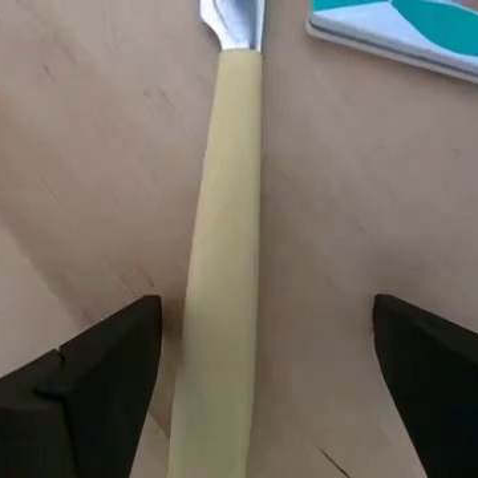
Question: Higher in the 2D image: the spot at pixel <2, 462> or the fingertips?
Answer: the fingertips

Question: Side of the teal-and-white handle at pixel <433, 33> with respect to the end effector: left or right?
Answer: right

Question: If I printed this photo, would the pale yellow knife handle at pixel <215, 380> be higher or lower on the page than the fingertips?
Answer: lower

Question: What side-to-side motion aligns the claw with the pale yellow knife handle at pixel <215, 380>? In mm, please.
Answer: left by 14

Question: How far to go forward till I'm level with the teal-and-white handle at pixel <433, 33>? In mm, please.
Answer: 7

